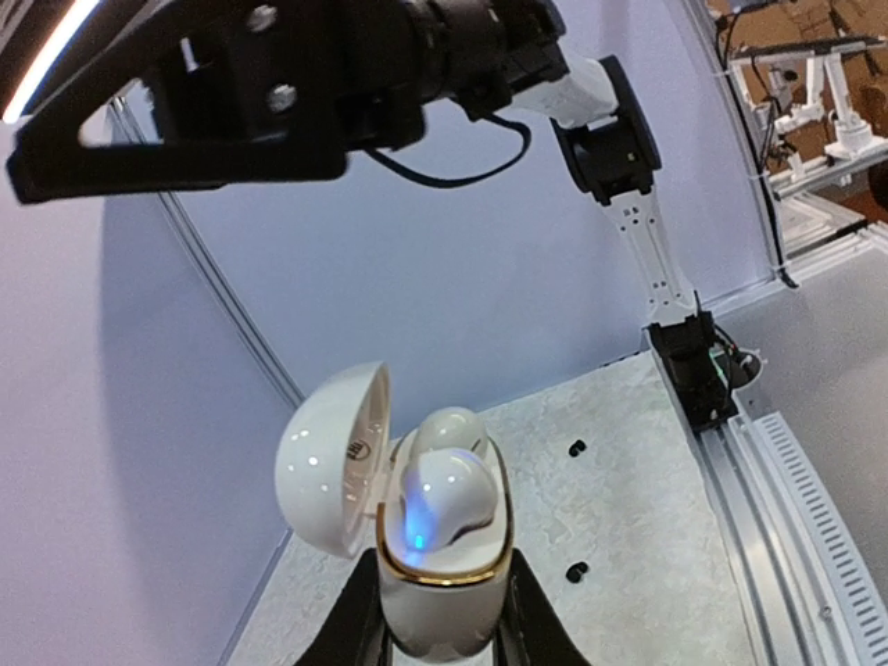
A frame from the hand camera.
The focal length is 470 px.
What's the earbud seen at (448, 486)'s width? Somewhere near 1.4 cm.
